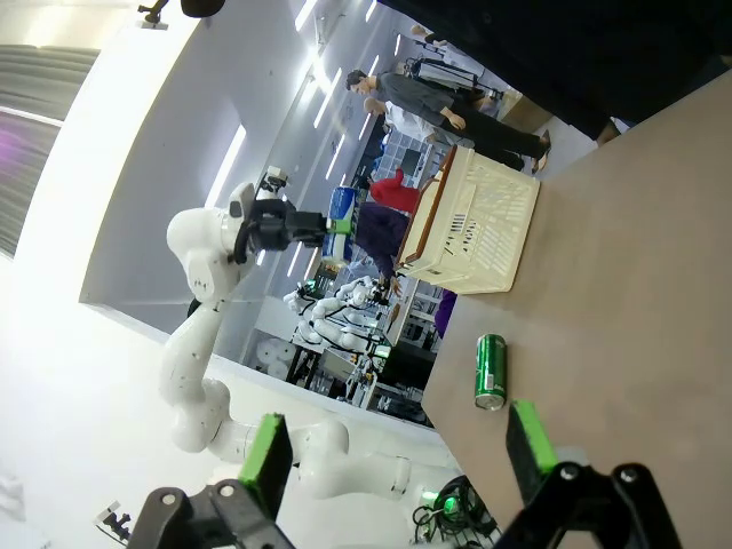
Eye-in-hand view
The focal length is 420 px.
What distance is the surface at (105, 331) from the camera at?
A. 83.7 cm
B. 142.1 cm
B. 142.1 cm
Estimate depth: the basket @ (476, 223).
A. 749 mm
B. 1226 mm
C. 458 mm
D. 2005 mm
A. 749 mm
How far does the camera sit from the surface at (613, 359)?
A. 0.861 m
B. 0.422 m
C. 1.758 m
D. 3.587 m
B. 0.422 m
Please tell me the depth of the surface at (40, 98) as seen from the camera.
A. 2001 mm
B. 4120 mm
A. 2001 mm
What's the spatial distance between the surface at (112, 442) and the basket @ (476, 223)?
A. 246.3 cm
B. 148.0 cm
B. 148.0 cm
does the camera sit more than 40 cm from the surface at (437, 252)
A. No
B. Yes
B. Yes
